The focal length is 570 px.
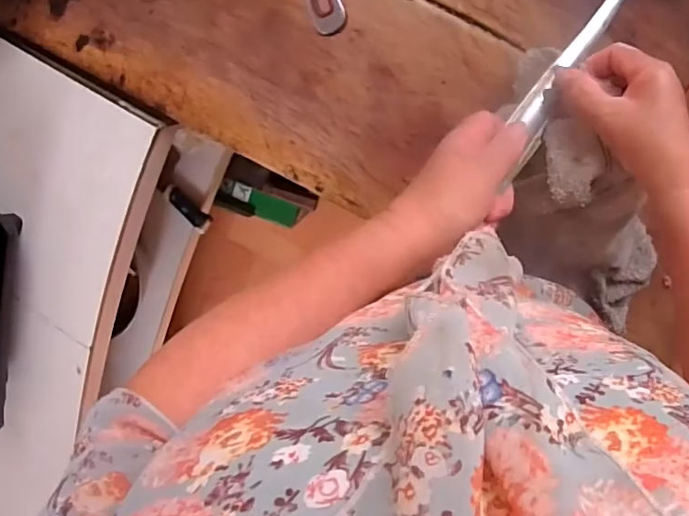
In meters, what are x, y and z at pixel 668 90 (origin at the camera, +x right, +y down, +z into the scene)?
(0.192, -0.105, 0.291)

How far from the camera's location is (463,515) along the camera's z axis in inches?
5.00

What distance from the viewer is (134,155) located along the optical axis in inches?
19.33

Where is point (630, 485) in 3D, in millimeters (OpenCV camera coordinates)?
(79, 67, 137)

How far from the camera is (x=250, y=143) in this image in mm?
479

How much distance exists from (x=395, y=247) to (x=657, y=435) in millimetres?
180

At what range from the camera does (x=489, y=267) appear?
230 millimetres

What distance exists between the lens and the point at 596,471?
0.143m

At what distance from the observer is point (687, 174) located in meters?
0.282

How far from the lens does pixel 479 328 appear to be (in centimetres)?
18.2

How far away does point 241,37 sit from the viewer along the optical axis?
46.0cm

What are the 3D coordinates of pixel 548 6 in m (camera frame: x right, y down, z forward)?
(0.157, -0.208, 0.405)

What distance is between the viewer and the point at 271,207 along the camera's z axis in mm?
1080
